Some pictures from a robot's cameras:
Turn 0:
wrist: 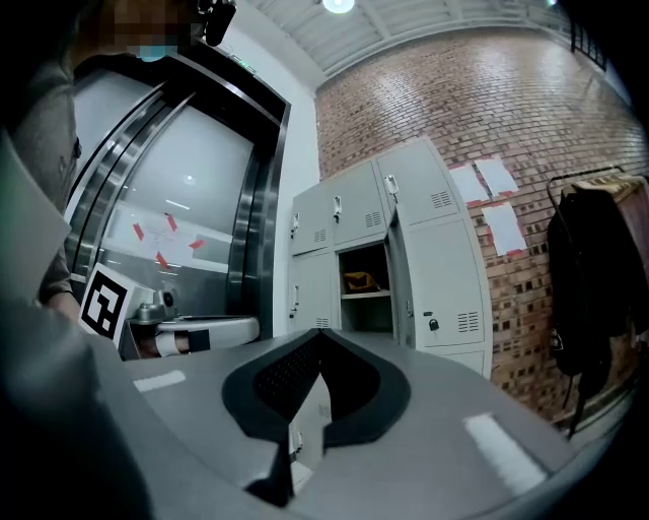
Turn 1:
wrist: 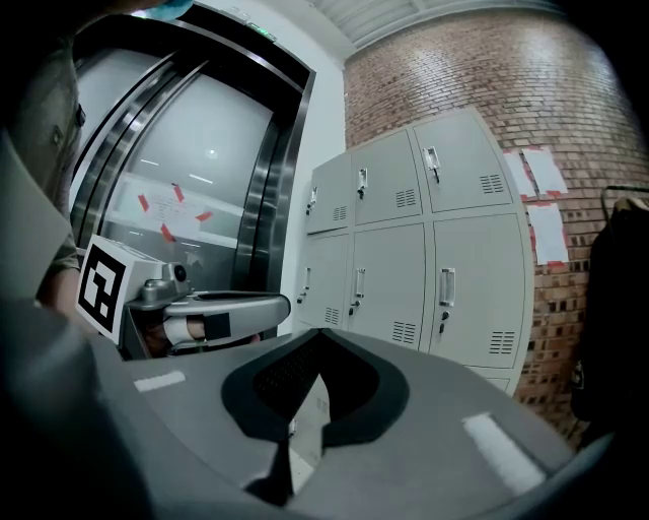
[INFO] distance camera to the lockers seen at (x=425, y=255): 17 inches.
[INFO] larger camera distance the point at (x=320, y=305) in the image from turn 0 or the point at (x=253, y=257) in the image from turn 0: The point at (x=253, y=257) in the image from turn 0.
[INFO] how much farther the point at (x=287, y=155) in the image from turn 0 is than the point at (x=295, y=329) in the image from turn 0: 14 inches.
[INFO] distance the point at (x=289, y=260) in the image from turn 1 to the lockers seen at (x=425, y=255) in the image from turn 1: 24 inches.
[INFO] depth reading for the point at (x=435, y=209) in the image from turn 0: 20 inches.
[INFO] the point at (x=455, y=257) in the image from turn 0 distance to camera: 17 inches.
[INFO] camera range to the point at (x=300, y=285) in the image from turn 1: 31 inches.
